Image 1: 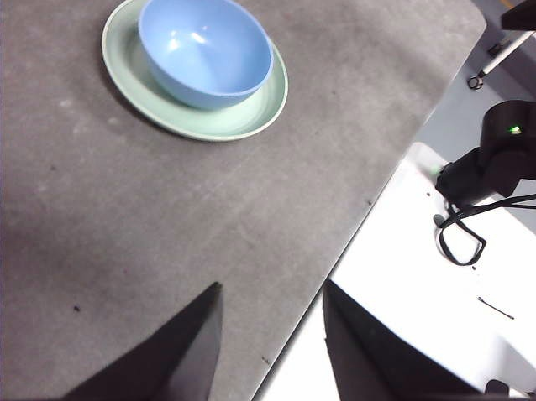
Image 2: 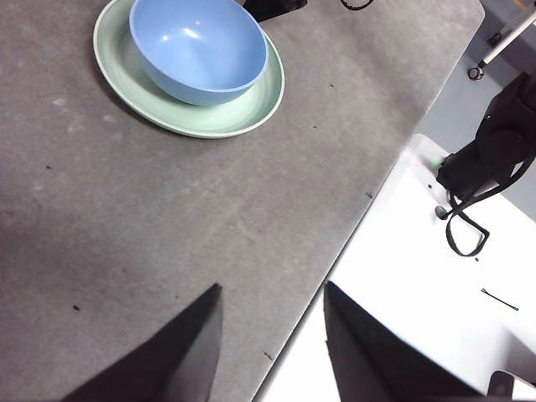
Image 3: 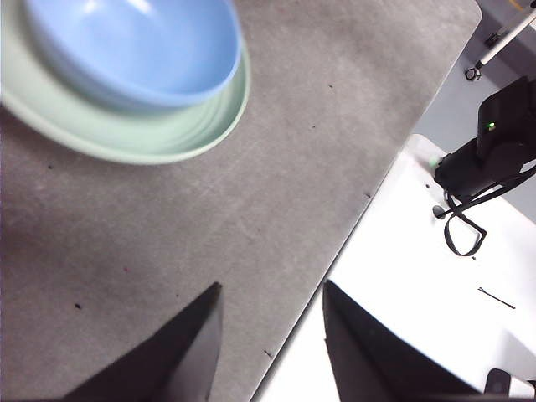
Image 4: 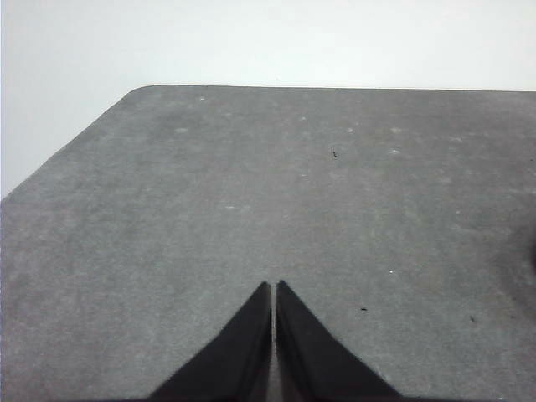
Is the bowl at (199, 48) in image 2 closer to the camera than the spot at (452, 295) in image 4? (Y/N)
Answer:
N
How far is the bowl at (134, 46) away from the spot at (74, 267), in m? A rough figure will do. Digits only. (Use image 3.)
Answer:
0.20
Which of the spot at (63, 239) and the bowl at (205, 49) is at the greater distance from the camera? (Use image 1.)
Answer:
bowl at (205, 49)
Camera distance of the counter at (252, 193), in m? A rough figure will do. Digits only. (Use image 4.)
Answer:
0.39
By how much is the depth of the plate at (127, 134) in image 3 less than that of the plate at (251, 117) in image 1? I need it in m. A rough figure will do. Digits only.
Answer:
0.11
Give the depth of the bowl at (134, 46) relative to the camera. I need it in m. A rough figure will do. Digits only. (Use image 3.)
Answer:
0.34
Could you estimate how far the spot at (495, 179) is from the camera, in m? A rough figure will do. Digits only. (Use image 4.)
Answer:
0.42
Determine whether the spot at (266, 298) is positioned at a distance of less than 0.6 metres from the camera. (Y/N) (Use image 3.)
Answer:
Y
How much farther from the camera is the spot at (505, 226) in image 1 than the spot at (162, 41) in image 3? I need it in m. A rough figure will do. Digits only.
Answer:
0.18
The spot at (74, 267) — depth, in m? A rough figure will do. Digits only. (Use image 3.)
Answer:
0.30
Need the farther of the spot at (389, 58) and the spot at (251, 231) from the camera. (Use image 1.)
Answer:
spot at (389, 58)
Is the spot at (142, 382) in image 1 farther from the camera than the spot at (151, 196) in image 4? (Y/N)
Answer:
N
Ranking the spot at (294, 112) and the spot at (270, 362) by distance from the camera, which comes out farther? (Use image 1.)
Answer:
spot at (294, 112)
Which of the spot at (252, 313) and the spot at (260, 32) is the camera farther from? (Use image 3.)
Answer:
spot at (260, 32)
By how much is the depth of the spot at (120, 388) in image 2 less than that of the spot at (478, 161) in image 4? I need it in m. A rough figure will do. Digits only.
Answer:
0.38
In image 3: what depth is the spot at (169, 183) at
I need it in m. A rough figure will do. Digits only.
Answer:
0.36
